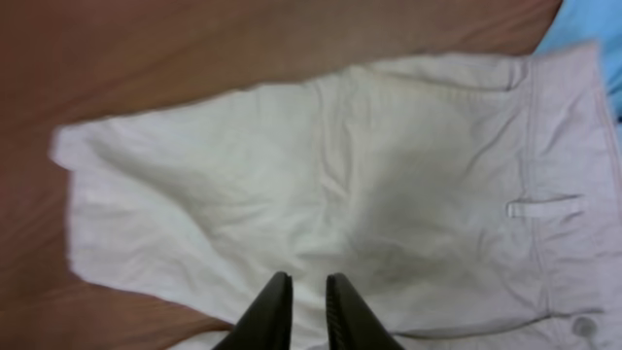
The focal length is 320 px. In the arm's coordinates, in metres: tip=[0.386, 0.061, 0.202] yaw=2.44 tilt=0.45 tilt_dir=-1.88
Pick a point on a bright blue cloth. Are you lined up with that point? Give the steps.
Bright blue cloth: at (588, 19)
Where the gripper would land: (350, 208)
Offset right in the image ~ 0.196 m
Offset up in the image ~ 0.160 m
Image right, in the arm's axes = (cos(yaw), sin(yaw)) = (cos(2.44), sin(2.44)) = (-0.764, 0.645)
Image up, in the arm's axes = (-sin(yaw), cos(yaw)) = (-0.645, -0.764)
Move = offset right * image right + offset up * image up = 0.196 * (-0.764, 0.645) + 0.160 * (-0.645, -0.764) = (-0.253, 0.004) m
Goal = tip + move = (0.386, 0.061) + (-0.253, 0.004) = (0.133, 0.065) m
Distance to move = sqrt((-0.253)**2 + 0.004**2) = 0.253 m
Lined up (within 0.02 m)? 0.253 >= 0.02, so no
